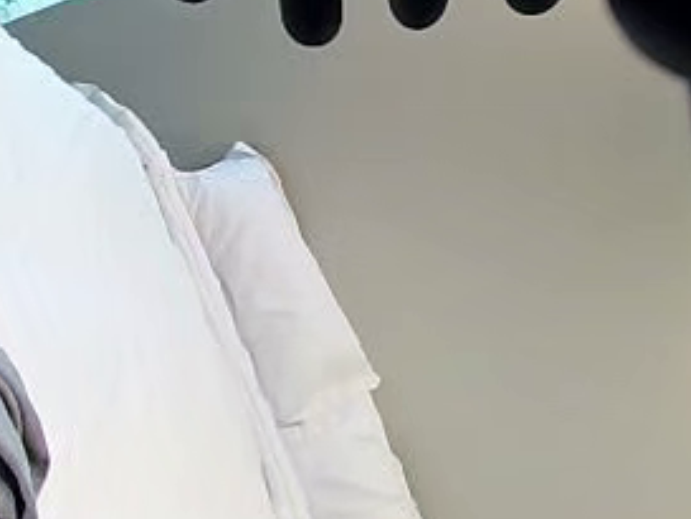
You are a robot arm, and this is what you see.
Q: I want to know how far the surface at column 368, row 487 is from the camera. In feet, please.
A: From the lens, the surface at column 368, row 487 is about 4.7 feet away.
Q: What distance separates the surface at column 603, row 163 from the camera (feet)?
A: The surface at column 603, row 163 sits 5.2 feet from the camera.
Q: The surface at column 186, row 264 and the surface at column 616, row 307: which is further from the camera?
A: Of the surface at column 186, row 264 and the surface at column 616, row 307, the more distant from the viewpoint is the surface at column 616, row 307.
Q: Measure the straight-line distance from the surface at column 492, row 277 to the surface at column 368, row 487. In feet, please.
A: The actual distance between the surface at column 492, row 277 and the surface at column 368, row 487 is close to 1.5 feet.
